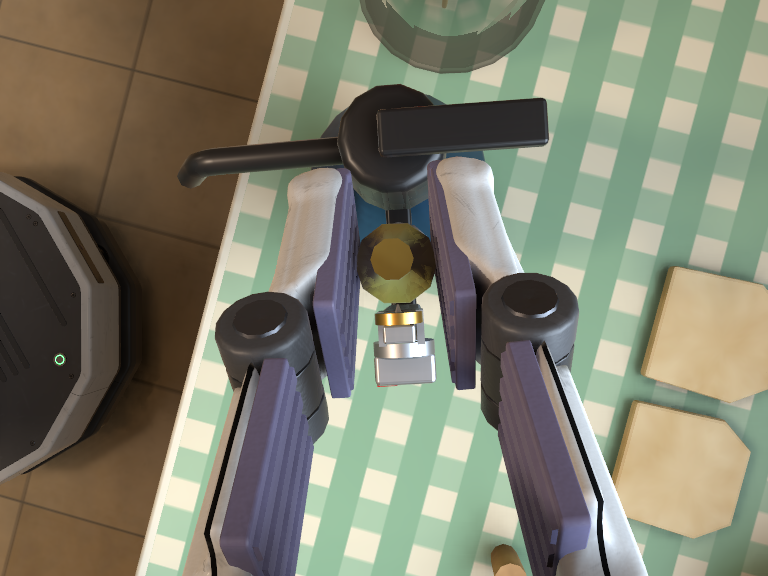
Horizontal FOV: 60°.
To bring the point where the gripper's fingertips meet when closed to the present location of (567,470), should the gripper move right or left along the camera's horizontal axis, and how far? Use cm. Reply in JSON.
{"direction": "right", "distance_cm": 2.0}

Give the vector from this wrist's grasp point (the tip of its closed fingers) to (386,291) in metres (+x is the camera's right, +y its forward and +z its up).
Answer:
(-0.002, 0.000, -0.008)

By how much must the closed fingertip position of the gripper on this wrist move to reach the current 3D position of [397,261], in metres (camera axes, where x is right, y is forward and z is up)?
(0.000, -0.014, -0.003)

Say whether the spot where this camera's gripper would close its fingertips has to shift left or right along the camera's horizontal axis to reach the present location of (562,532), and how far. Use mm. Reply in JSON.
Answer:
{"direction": "right", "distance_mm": 18}

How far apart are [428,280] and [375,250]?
0.021 meters

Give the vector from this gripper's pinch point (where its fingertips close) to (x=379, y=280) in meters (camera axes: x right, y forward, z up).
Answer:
(-0.003, -0.003, -0.006)

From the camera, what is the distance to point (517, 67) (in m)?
0.530

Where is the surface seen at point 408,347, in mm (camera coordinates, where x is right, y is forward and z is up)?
(9, 248, -22)

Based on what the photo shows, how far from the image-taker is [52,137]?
4.352 ft

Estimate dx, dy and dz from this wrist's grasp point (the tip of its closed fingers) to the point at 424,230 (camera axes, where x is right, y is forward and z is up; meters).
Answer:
(0.018, 0.200, 0.022)

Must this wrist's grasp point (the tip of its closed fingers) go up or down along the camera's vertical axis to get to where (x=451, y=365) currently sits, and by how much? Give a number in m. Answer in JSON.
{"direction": "down", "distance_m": 0.022}

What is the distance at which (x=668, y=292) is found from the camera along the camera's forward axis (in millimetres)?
513

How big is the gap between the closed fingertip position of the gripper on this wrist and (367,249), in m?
0.006

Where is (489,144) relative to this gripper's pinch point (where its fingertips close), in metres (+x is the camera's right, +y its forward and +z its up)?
(0.038, 0.114, 0.047)

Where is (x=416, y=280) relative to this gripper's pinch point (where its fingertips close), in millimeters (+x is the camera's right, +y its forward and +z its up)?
(4, -1, -6)

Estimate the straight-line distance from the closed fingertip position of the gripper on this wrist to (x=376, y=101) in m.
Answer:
0.141

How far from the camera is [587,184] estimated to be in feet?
1.732

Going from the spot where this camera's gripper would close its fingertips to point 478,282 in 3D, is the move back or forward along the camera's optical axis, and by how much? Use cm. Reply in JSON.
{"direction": "back", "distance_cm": 2.3}
